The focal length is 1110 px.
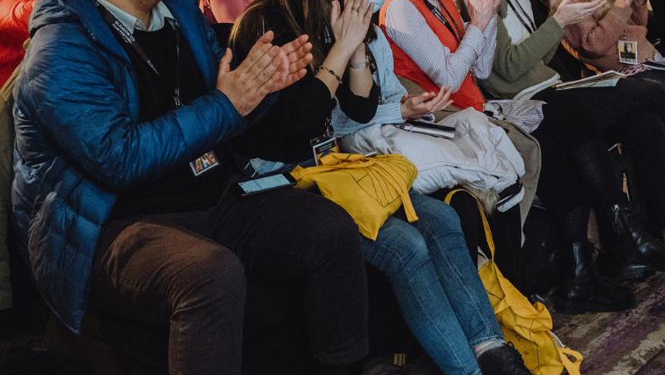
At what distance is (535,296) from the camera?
11.5ft

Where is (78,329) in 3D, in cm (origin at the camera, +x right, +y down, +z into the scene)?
(-55, 31, 245)

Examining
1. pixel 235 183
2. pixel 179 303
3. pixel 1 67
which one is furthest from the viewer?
pixel 1 67

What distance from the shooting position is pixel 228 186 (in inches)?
103

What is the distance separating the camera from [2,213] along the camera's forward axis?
281 cm

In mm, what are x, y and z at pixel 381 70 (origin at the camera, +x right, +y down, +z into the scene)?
(138, -327, 3071)

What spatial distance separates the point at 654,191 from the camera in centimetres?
383

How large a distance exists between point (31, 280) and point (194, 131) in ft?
2.87

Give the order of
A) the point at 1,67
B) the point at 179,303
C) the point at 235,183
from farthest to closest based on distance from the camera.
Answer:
1. the point at 1,67
2. the point at 235,183
3. the point at 179,303

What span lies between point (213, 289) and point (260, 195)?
39 centimetres

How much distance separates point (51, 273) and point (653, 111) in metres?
2.32

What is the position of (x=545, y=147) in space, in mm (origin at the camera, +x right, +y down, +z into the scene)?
(689, -129, 3566)

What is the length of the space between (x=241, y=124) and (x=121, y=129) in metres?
0.27

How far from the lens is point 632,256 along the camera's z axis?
3.72m

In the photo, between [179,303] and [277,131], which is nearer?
[179,303]

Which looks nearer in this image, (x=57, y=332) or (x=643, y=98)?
(x=57, y=332)

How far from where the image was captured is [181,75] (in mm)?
2548

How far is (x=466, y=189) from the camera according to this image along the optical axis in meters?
3.02

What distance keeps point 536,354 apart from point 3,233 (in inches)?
55.5

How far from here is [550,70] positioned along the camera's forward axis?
380 cm

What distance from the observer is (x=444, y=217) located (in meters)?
2.80

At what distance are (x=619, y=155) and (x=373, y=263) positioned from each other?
5.04 ft
